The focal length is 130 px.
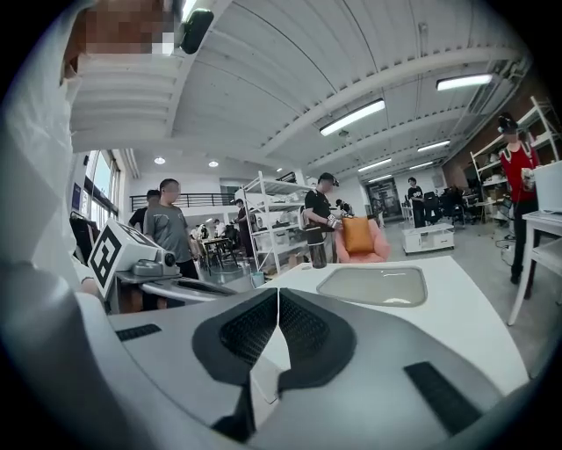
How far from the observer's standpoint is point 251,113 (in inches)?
72.39

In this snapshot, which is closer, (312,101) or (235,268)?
(312,101)

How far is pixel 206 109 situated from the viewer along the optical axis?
149.1cm

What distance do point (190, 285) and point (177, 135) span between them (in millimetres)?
2671

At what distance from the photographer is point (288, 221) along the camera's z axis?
2.517 metres

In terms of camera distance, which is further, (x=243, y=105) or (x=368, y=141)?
(x=368, y=141)

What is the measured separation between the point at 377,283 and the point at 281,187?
2.597 metres

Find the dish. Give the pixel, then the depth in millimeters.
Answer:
(373, 285), 388 millimeters

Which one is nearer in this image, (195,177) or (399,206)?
(399,206)

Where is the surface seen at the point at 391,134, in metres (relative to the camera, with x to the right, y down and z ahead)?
(2.871, -2.285, 2.438)

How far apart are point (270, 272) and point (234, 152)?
2.548m

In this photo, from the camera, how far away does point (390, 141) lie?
9.976 ft

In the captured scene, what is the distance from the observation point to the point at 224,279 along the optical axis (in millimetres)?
2439

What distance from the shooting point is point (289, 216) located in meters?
2.702

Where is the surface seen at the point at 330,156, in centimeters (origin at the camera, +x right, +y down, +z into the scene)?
(156.5, -208.5, 370.7)

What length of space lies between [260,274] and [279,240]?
28.58 inches

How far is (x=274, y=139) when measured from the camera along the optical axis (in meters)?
2.567

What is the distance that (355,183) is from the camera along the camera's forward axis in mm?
5293
